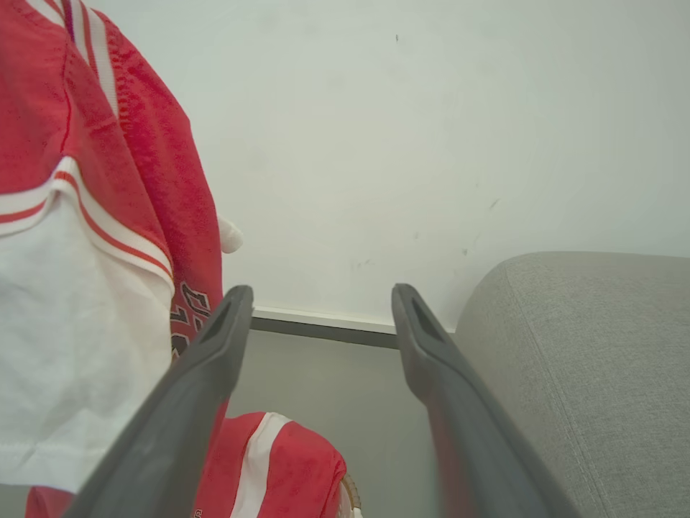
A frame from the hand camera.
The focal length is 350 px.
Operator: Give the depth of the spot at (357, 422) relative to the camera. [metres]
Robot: 0.615 m
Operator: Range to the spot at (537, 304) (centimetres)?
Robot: 38.0 cm
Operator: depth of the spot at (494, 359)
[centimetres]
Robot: 38.0 cm
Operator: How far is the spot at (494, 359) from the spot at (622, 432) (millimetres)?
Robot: 149 mm
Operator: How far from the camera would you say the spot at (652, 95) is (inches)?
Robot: 19.3 in
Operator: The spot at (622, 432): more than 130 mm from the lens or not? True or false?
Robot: true
